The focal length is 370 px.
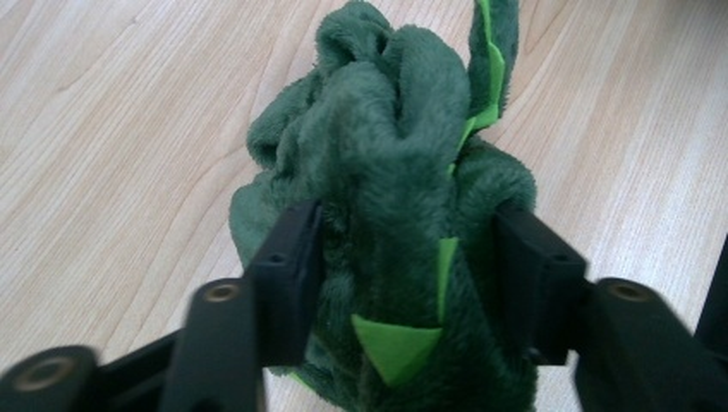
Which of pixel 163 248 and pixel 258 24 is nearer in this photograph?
pixel 163 248

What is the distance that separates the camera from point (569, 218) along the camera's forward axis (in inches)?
7.64

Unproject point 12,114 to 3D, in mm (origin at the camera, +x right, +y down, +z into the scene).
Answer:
(-194, -51, 204)

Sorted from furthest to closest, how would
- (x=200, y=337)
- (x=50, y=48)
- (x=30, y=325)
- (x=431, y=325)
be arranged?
(x=50, y=48)
(x=30, y=325)
(x=431, y=325)
(x=200, y=337)

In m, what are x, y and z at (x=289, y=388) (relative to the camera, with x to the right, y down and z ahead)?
(-0.036, 0.088, 0.179)

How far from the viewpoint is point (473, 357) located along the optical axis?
85 millimetres

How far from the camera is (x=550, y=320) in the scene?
0.075 metres

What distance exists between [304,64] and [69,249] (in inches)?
6.22

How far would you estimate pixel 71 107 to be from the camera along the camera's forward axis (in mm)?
205

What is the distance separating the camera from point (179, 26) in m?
0.214

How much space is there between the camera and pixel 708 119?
0.669 feet

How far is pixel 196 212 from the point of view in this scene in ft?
0.638

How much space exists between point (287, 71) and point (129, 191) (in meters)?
0.107

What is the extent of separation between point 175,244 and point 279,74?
4.21 inches

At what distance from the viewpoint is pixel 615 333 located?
0.059 meters

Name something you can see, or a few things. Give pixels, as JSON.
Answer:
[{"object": "bunched plush cloth", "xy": [387, 129]}]

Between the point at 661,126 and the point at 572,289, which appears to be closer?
the point at 572,289

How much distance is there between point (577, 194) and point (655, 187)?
42 mm
